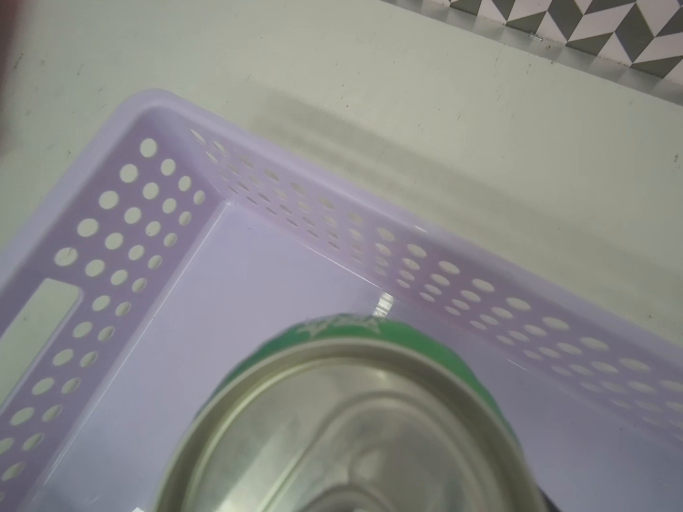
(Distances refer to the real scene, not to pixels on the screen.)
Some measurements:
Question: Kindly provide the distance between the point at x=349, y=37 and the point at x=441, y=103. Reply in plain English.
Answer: The vector from the point at x=349, y=37 to the point at x=441, y=103 has a length of 0.092 meters.

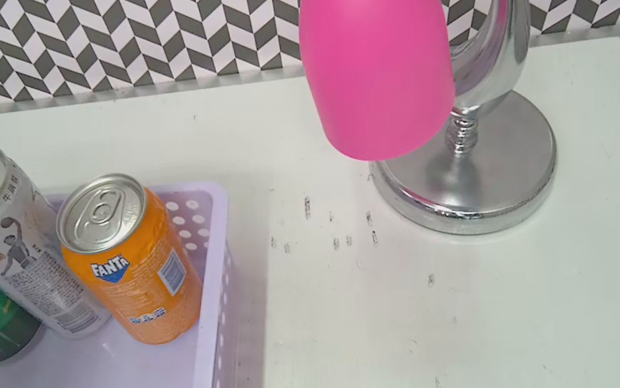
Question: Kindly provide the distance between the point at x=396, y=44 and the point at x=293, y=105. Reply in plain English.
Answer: The vector from the point at x=396, y=44 to the point at x=293, y=105 has a length of 0.248 meters.

